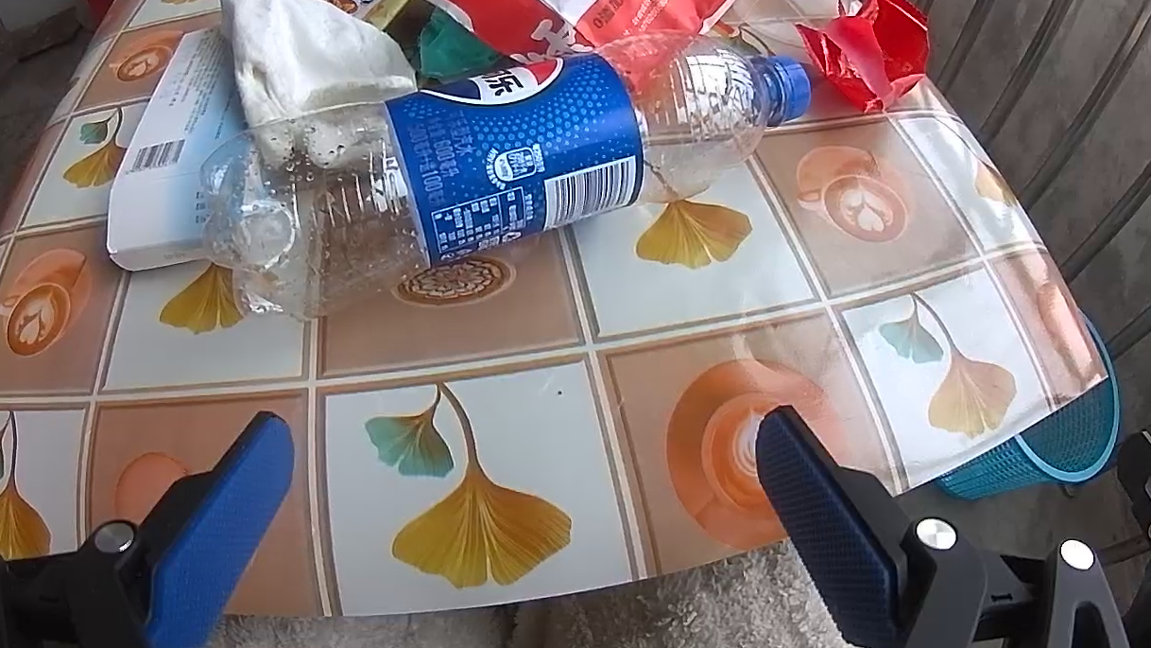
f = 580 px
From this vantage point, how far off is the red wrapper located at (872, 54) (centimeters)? Roughly 26.6 centimeters
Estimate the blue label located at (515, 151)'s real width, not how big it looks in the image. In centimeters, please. Roughly 7.6 centimeters
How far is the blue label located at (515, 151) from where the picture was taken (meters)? Roughly 0.178 meters
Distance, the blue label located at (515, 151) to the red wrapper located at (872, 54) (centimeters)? Roughly 22.8 centimeters
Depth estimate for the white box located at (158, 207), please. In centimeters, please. Roughly 20.5 centimeters
